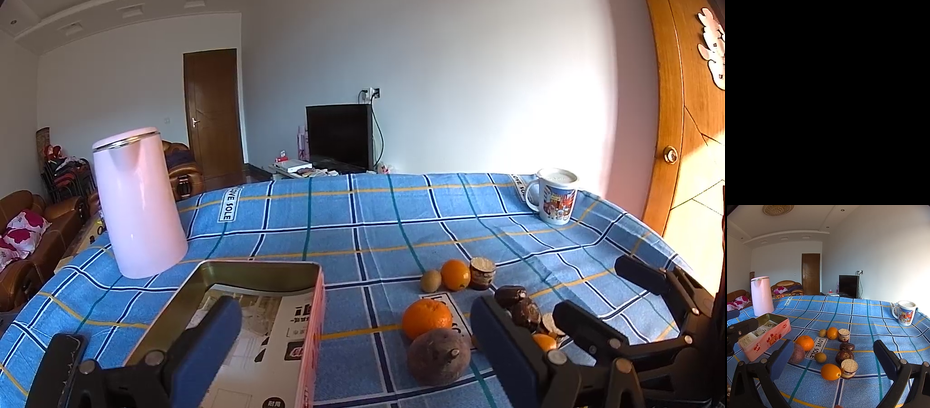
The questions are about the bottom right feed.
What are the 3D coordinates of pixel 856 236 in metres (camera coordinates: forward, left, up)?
(1.625, -0.577, 1.538)

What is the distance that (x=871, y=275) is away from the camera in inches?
57.42

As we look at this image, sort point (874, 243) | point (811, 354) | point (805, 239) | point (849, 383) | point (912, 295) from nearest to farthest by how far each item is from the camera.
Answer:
point (849, 383), point (811, 354), point (912, 295), point (874, 243), point (805, 239)

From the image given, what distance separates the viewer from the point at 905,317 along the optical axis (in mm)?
318

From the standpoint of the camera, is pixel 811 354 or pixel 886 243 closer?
pixel 811 354

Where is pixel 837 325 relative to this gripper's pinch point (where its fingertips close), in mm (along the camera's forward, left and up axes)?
(235, -26, -28)

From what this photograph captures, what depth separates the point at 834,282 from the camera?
303.9 cm

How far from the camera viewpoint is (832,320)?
15.77 inches

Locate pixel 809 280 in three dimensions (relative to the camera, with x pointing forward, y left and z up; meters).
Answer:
(4.428, 0.935, 1.256)

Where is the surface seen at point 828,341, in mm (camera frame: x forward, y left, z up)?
(270, -1, -103)

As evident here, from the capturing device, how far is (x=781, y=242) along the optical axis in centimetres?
330.8

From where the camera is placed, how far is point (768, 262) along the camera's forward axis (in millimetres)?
3441

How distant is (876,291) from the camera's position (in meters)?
1.407

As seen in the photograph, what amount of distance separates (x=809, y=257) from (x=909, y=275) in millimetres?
4256

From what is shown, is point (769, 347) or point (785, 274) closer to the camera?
point (769, 347)

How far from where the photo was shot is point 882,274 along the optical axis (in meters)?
1.229

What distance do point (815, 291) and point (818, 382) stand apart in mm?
4690

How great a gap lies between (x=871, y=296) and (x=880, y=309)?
1209 mm

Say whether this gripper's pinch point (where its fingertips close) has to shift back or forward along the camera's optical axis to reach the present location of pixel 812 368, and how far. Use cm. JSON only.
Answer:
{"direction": "forward", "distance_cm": 4.8}

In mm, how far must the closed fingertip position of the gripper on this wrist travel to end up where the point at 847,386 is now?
107

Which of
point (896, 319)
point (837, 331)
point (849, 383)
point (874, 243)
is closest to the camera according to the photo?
point (849, 383)

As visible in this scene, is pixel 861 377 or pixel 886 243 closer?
pixel 861 377

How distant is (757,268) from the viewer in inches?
129.85

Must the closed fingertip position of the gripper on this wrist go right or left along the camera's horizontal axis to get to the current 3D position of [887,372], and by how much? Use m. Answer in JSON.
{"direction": "right", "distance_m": 0.044}

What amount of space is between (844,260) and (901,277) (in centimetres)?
164.8

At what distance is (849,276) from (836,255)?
52.09 inches

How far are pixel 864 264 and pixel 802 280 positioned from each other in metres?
3.333
